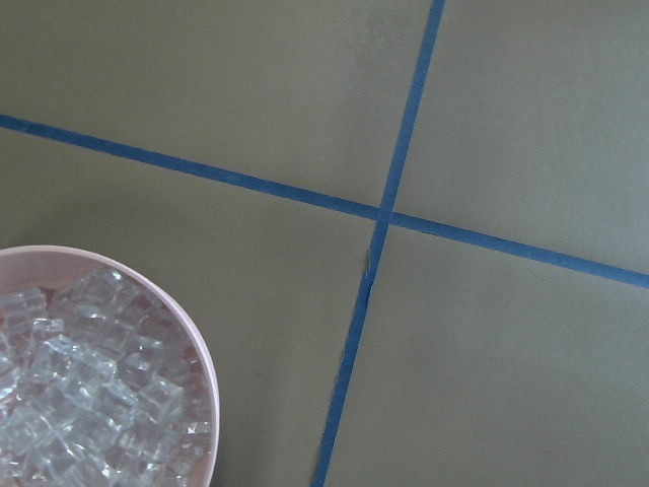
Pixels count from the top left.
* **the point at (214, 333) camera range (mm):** 356
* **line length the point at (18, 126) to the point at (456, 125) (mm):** 344
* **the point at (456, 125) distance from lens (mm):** 368
